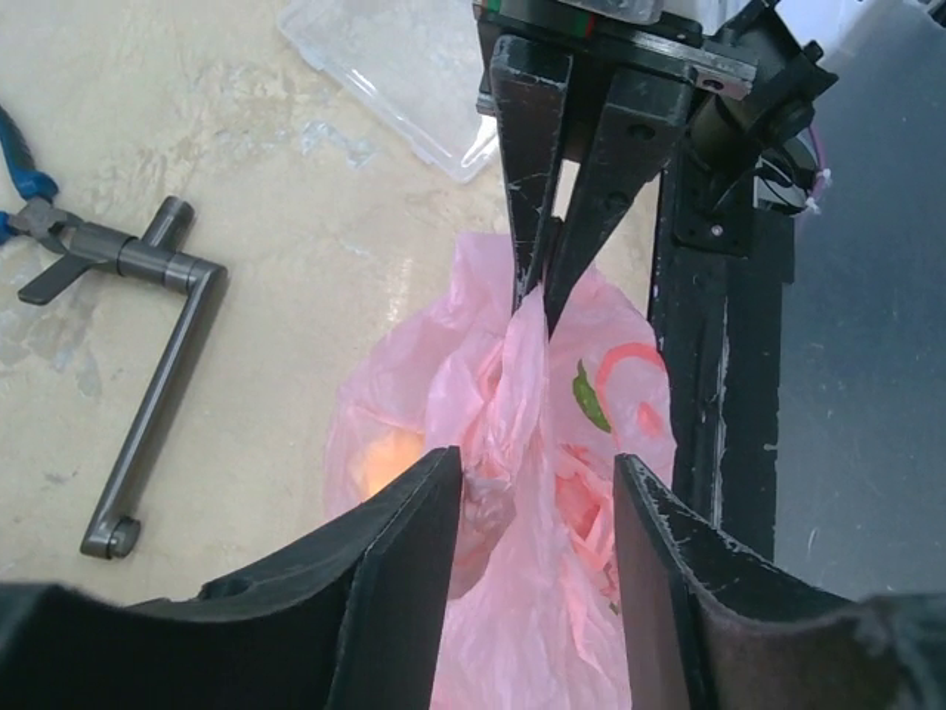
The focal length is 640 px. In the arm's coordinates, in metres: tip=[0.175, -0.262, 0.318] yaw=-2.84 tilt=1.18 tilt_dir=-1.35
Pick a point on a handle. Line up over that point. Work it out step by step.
Handle: at (163, 376)
Where the gripper would land: (465, 537)
Offset right in the image ≈ -0.194 m
Offset up in the image ≈ 0.092 m
Image right, in the arm's axes = (cos(yaw), sin(yaw)) = (cos(-2.84), sin(-2.84)) = (-0.955, -0.297)
Image up, in the arm's axes = (-sin(yaw), cos(yaw)) = (0.297, -0.955)
Move = offset right × image right + offset up × image up = -0.194 × (-0.955, -0.297) + 0.092 × (0.297, -0.955) = (0.213, -0.030) m
New position = tip + move = (0.175, -0.262) + (0.213, -0.030) = (0.388, -0.292) m
Distance to move = √(0.213² + (-0.030)²) = 0.215 m
Lined up already (within 0.02 m)? 0.215 ≥ 0.02, so no
